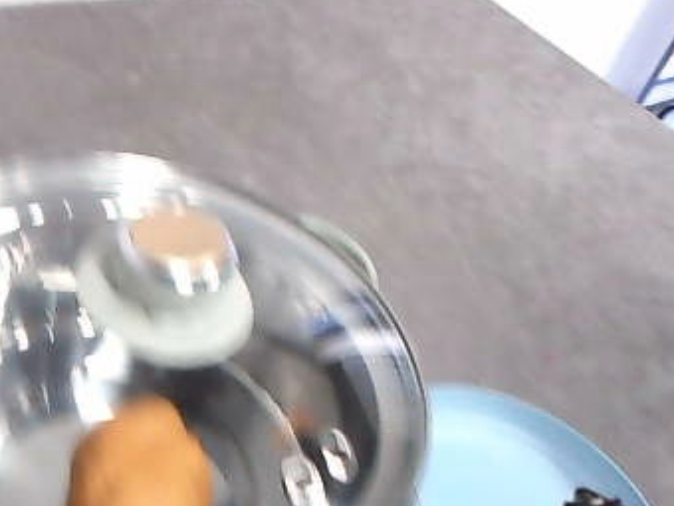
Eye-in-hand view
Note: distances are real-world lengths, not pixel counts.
> Between the spot at <540, 306> and the spot at <157, 177>, what's the distance?
about 37.4 centimeters
> Looking at this photo, would you say the spot at <458, 423> is nearer to the camera than the spot at <157, 177>? (Y/N)
N
> Which of the spot at <540, 306> and the spot at <542, 64> is at the front, depth-wise?
the spot at <540, 306>
